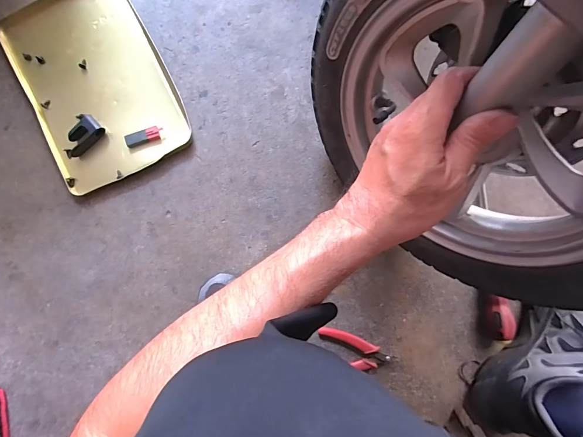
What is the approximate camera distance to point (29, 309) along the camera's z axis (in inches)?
18.58

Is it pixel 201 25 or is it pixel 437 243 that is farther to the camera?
pixel 201 25

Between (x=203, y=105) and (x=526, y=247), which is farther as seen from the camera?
(x=203, y=105)

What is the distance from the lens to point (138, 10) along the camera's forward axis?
1.623 ft

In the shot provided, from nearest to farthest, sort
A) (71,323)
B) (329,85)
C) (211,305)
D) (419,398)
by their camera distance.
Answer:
(211,305), (329,85), (71,323), (419,398)

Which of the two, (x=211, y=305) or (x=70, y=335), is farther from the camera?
(x=70, y=335)

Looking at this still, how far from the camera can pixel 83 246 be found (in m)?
0.483

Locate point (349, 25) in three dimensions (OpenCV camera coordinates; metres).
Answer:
(0.054, -0.186, 0.329)

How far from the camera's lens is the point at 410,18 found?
0.303 meters

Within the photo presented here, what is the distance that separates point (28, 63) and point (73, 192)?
21.8cm

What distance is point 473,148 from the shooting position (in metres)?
0.232

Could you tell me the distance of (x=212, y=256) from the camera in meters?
0.501

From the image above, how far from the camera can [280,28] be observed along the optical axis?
20.40 inches

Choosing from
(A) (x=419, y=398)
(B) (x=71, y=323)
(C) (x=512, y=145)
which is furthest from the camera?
(A) (x=419, y=398)

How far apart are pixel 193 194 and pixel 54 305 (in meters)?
0.278

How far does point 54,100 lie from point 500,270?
645mm

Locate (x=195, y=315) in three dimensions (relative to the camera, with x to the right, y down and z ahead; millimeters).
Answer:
(-70, 69, 231)

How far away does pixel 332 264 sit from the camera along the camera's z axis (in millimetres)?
239

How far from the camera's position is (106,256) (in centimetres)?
48.6

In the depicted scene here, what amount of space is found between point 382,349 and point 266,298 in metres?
0.364

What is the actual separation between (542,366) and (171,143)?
0.602m

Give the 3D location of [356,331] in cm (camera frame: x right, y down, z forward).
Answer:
(9.6, 17.4, 52.4)

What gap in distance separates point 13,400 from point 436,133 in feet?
2.186
